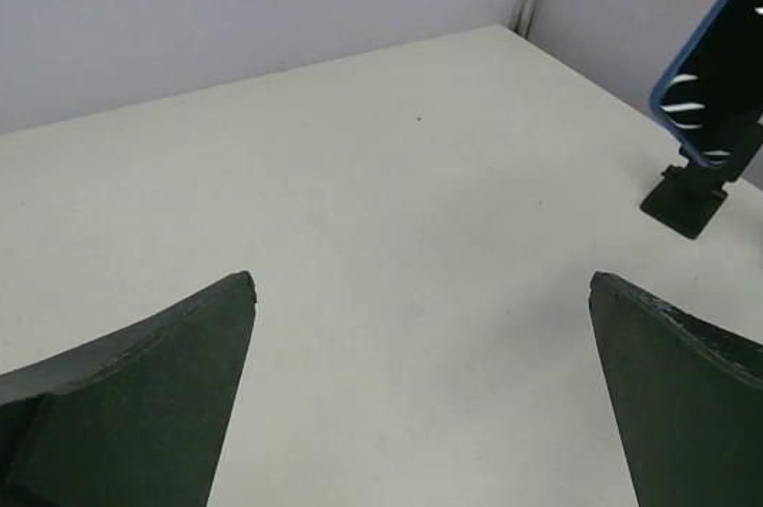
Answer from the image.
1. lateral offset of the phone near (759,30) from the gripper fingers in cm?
18.0 right
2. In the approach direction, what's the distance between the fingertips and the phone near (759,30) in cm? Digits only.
18.8
